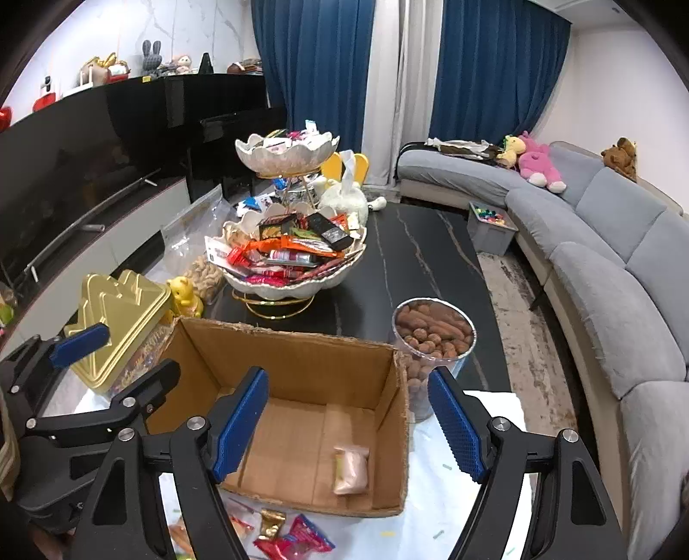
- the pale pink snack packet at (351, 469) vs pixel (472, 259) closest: The pale pink snack packet at (351, 469).
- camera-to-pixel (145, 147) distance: 1091 millimeters.
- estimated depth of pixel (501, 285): 1226 millimeters.
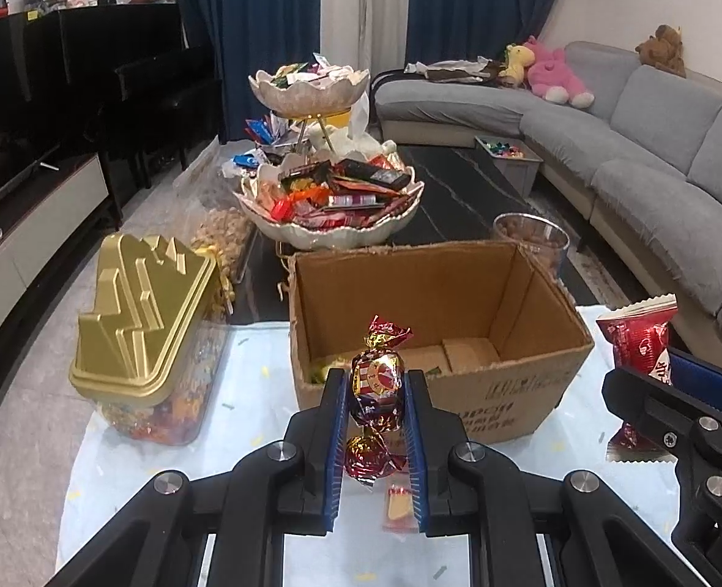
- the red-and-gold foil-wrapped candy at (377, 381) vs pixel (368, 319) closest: The red-and-gold foil-wrapped candy at (377, 381).
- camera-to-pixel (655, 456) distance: 96 millimeters.
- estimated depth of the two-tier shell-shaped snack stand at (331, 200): 500 millimeters.
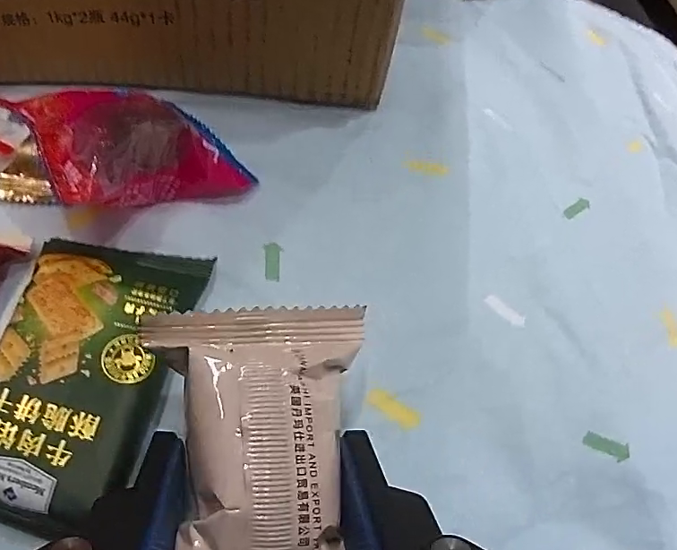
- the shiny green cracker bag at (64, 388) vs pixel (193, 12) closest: The shiny green cracker bag at (64, 388).
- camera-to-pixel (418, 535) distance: 80 millimeters.
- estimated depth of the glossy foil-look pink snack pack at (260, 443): 99 millimeters.
